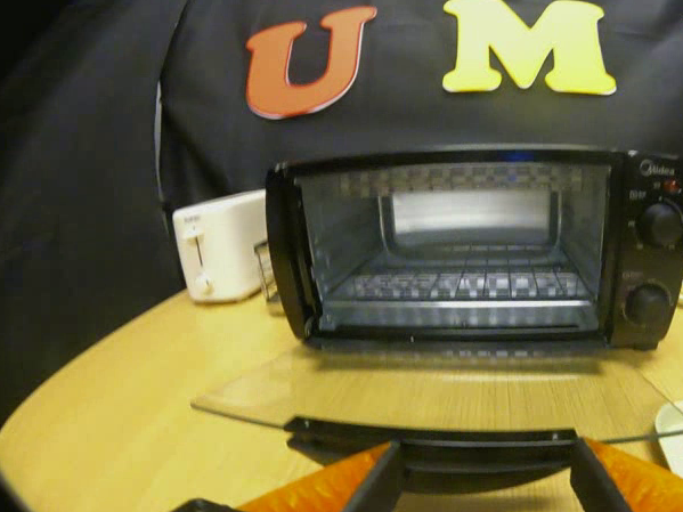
Prompt: I need to know which of the point at x=292, y=136 and the point at x=618, y=456 is farther from the camera.
Response: The point at x=292, y=136

Prompt: Hey, which is nearer the camera, the point at x=244, y=380 or the point at x=359, y=37?
Response: The point at x=244, y=380

Prompt: what depth is the point at x=371, y=456 at
Response: About 127mm

Prompt: Please tell me the depth of the point at x=238, y=468 as seen from the camera.
Response: About 215mm

Prompt: Is the point at x=612, y=248 out past 100mm from the camera? True or false?
Response: True

Prompt: Tell me how far it is between the point at x=238, y=468 and the point at x=359, y=37.
Response: About 834mm

Prompt: Distance from the point at x=618, y=456 to the point at x=371, y=456?
Response: About 98mm

